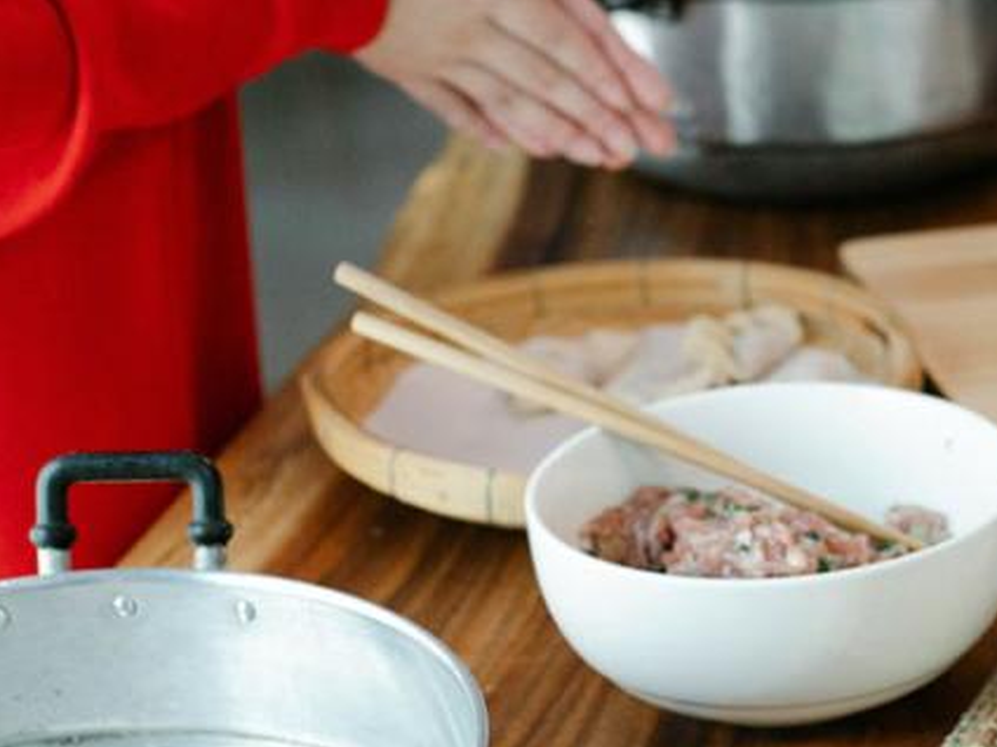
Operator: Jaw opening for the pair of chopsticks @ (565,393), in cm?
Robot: Approx. 1.3 cm
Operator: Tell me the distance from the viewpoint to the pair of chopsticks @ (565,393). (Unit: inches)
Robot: Approx. 54.7 in
